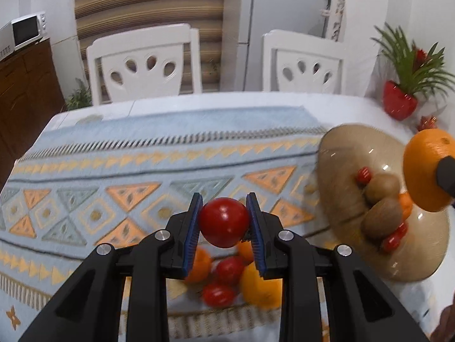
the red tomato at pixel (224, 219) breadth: 2.7 cm
